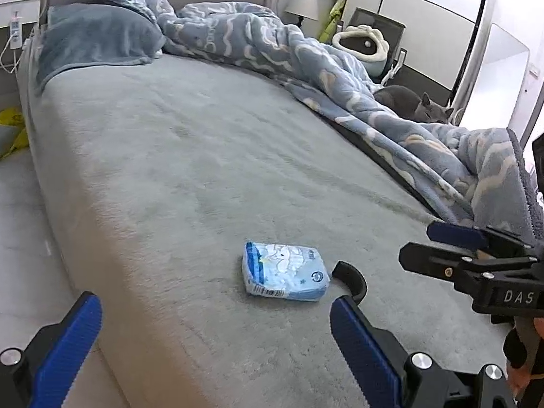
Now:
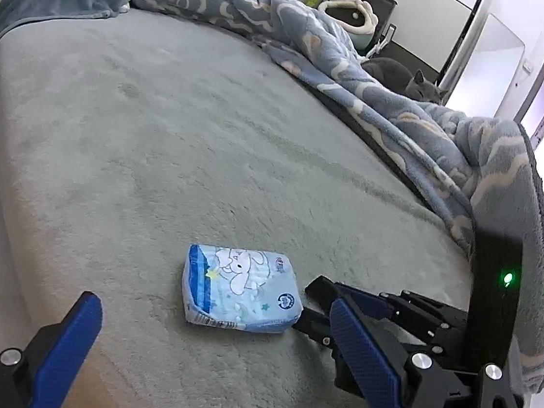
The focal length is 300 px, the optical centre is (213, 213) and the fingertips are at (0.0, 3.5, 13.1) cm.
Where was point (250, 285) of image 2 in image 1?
[290, 268]
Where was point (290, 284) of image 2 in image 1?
[320, 266]
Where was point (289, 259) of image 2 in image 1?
[317, 251]
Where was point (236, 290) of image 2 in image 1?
[281, 270]
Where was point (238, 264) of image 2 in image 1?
[281, 254]
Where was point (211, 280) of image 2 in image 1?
[263, 264]
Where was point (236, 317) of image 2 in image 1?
[282, 288]
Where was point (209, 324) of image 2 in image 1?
[264, 294]
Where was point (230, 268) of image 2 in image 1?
[276, 256]
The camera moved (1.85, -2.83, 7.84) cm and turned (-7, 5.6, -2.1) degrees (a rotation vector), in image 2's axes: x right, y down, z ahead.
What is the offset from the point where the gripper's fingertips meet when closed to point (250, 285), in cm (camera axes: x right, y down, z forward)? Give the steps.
Same point in image 1: (290, 268)
Lens distortion: small
With the camera's turn undone = (290, 268) rotated by (7, -5.6, 2.1) degrees = (257, 232)
Disparity in y = 232 − 285 = -53 px
Pixels from centre = 232 − 213 = 19 px
Depth = (focal length × move down − pixels from centre × move ahead) / disparity = (300 × (-2.83) − 19 × 7.84) / (-53) = (-849 − 148.96) / (-53) = -997.96 / (-53) = 18.8 cm
Right of the camera ≈ 2.4 cm
Down from the camera ≈ 4.7 cm
Offset = (right, down, depth) − fingertips = (2.4, 4.7, 18.8) − (0.0, 3.5, 13.1) = (2.4, 1.2, 5.7) cm
Between the fingers? no
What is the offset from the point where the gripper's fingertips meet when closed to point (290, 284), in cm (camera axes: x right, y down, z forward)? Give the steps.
Same point in image 1: (320, 266)
Lens distortion: small
With the camera's turn undone = (320, 266) rotated by (7, -5.6, 2.1) degrees = (285, 231)
Disparity in y = 231 − 284 = -53 px
Pixels from centre = 231 − 213 = 18 px
Depth = (focal length × move down − pixels from centre × move ahead) / disparity = (300 × (-2.83) − 18 × 7.84) / (-53) = (-849 − 141.12) / (-53) = -990.12 / (-53) = 18.7 cm
Right of the camera ≈ 5.0 cm
Down from the camera ≈ 4.6 cm
Offset = (right, down, depth) − fingertips = (5.0, 4.6, 18.7) − (0.0, 3.5, 13.1) = (5.0, 1.1, 5.6) cm
Between the fingers? no
